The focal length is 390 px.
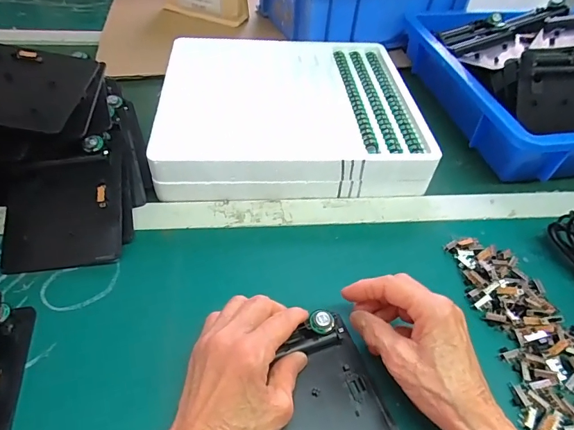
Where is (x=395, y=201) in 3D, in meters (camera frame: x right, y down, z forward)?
(0.127, -0.016, 0.456)

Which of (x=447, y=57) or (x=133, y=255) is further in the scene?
(x=447, y=57)

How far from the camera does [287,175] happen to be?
42.8 centimetres

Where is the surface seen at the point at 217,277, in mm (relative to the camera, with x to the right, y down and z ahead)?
(-70, 62, 388)

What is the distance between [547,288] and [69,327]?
0.443 metres

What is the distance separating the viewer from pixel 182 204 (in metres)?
0.434

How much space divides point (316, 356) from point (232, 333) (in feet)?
0.282

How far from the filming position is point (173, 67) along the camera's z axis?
52.4cm

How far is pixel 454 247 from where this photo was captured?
0.408 m

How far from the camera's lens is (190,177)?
41.9cm

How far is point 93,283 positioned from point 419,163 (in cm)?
35.5

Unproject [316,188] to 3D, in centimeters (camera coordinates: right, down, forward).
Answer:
(3.4, -3.1, 45.5)

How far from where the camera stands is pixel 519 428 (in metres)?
0.297

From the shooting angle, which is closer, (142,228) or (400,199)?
(142,228)

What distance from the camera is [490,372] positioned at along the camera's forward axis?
32.7cm

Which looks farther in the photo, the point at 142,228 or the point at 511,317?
the point at 142,228

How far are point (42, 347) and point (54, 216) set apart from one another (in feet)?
0.427

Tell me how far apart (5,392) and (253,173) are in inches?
11.17

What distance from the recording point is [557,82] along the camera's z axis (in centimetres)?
46.4

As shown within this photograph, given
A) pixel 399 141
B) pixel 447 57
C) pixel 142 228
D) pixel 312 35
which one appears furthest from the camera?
pixel 312 35

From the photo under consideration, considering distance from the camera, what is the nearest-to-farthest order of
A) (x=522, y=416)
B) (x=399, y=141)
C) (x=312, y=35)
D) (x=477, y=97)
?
1. (x=522, y=416)
2. (x=399, y=141)
3. (x=477, y=97)
4. (x=312, y=35)

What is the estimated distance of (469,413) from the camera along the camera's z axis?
0.245 metres

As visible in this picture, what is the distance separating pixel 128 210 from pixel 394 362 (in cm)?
28.9
